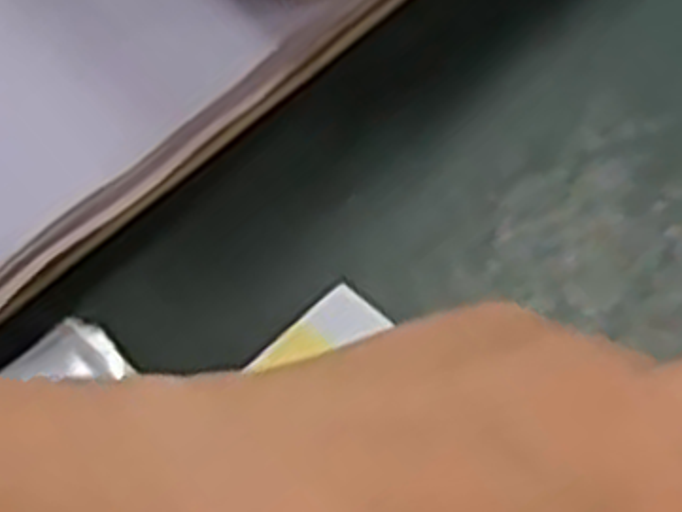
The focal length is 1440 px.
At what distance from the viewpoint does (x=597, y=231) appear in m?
0.503

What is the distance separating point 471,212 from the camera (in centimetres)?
50.3

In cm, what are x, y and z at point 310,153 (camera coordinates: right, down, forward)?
(-1.1, -3.7, 52.3)

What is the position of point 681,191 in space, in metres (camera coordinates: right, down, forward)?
(0.116, -0.022, 0.512)

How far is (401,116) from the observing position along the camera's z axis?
53.0cm

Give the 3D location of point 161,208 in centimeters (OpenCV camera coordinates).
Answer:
(-6.5, -1.7, 52.2)

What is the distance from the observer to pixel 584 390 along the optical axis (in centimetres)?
27.6

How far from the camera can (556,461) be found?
0.268 m

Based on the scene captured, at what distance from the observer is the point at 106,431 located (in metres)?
0.274

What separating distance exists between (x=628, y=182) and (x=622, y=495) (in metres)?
0.256

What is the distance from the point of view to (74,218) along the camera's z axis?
48.0 centimetres

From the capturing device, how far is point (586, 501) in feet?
0.876

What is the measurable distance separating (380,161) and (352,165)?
0.033 feet

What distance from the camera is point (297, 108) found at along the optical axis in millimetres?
542
